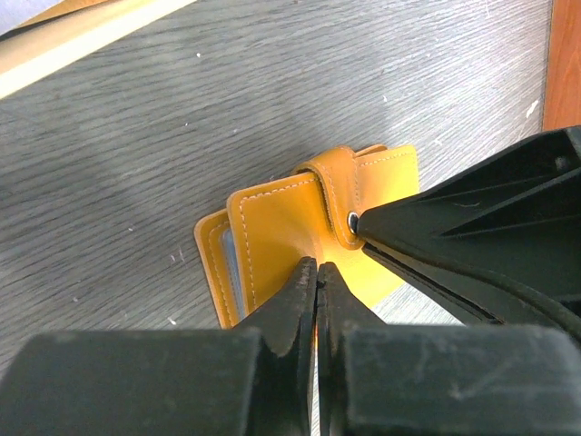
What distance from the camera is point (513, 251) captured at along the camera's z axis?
0.350ft

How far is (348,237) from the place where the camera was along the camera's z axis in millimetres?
149

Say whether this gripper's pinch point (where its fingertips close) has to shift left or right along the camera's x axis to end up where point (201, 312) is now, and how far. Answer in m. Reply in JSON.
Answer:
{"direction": "left", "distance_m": 0.040}

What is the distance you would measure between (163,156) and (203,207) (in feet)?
0.070

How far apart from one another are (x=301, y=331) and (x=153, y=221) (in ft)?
0.209

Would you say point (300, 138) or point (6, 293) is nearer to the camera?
point (6, 293)

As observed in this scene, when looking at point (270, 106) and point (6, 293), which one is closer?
point (6, 293)

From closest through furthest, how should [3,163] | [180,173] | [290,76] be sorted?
[3,163]
[180,173]
[290,76]

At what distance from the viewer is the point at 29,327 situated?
10.5 centimetres

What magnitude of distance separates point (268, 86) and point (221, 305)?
7.8 centimetres

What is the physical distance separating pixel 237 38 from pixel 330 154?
0.051 meters

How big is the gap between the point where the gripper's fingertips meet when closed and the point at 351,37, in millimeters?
97

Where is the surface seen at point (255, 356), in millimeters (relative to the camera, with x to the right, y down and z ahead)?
(-3, 13, 36)

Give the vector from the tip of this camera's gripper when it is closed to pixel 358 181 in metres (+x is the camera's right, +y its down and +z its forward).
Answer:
(0.017, -0.033, 0.004)

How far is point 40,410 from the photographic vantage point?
0.032 m

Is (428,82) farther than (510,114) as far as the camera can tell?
No

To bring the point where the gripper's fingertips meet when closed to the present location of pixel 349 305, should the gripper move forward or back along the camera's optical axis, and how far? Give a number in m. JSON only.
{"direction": "back", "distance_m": 0.055}

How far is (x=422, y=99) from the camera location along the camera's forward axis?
208 mm

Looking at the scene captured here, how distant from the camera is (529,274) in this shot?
0.321 feet

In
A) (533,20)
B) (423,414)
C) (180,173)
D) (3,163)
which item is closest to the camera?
(423,414)

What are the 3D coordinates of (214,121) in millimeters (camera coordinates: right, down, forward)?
(-24, -31, 129)

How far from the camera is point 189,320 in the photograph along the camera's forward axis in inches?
5.37

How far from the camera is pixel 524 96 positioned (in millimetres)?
311

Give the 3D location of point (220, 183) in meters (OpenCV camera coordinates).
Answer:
(-0.023, -0.011, 0.134)

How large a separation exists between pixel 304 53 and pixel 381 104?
53 millimetres

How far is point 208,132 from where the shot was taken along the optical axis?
0.419 ft

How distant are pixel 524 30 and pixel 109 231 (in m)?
0.320
